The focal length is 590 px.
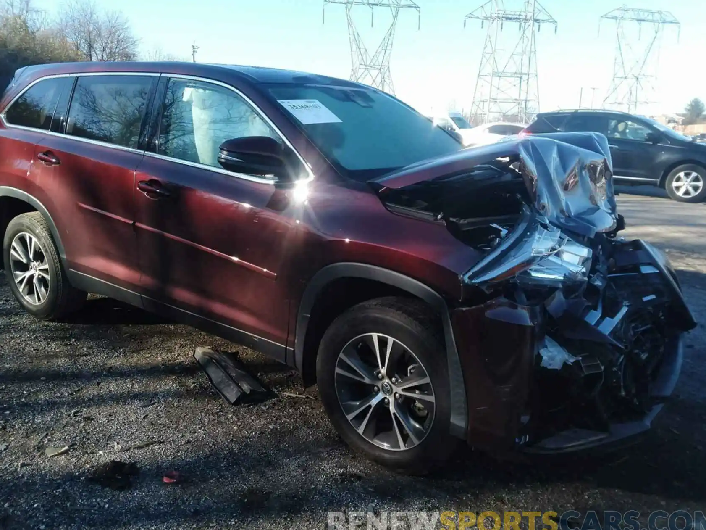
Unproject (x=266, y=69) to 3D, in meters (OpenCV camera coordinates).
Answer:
(-0.56, -1.25, 3.76)

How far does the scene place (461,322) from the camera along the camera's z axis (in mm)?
2446

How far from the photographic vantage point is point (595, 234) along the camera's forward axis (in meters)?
3.17

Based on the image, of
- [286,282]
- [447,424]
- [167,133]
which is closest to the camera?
[447,424]

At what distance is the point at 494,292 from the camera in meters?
2.42

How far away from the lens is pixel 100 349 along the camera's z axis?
13.1 feet

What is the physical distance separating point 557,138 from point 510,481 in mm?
1926

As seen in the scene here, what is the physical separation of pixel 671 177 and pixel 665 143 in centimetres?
74

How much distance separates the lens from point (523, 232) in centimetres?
266

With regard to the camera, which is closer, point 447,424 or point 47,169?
point 447,424

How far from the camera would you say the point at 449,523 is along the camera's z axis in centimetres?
251

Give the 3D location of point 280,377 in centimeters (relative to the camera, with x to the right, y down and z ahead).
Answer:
(-46, 71, 376)

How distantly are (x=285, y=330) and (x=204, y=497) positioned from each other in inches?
35.3

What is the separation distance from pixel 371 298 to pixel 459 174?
2.40 feet

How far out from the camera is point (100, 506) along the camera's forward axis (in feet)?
8.15

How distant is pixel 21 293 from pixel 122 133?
164 centimetres

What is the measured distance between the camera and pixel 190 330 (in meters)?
4.41

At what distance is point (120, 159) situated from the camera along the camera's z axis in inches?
146

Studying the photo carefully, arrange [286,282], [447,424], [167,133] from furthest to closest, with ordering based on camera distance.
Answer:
[167,133]
[286,282]
[447,424]

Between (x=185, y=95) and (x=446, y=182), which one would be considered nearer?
(x=446, y=182)

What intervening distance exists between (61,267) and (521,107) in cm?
5505

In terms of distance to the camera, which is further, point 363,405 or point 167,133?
point 167,133

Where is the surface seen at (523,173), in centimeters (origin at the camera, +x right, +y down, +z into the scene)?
(78, -42, 274)
